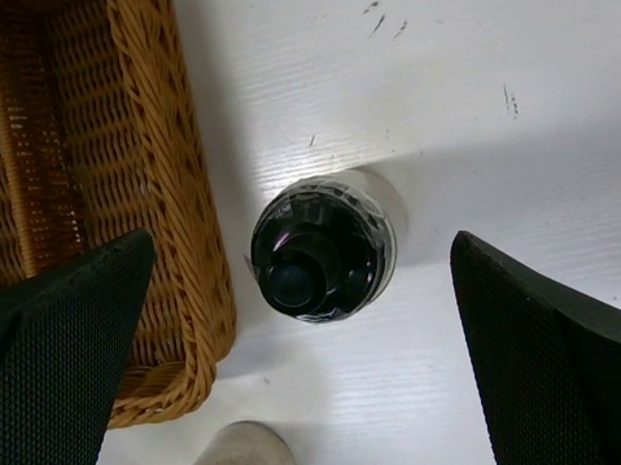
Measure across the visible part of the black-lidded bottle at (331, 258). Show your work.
True span ≈ 6.0 cm
Edges: (316, 176), (343, 317)
Apparent span = √((343 − 316)² + (317 − 176)²) = 144 px
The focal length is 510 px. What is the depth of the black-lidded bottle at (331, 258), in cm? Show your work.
Distance = focal length × true span ÷ apparent span = 510 × 6.0 ÷ 144 = 21.2 cm
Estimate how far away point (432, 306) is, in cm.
30.5
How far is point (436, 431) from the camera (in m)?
0.309
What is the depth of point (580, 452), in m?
0.074
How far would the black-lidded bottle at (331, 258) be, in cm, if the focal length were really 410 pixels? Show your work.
Distance = focal length × true span ÷ apparent span = 410 × 6.0 ÷ 144 = 17.1 cm
